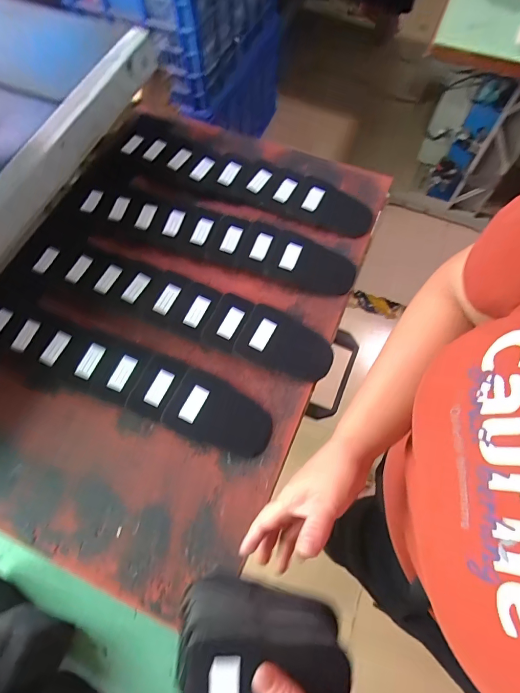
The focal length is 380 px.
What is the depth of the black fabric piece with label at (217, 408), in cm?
48.8
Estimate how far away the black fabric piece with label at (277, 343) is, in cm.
52.4
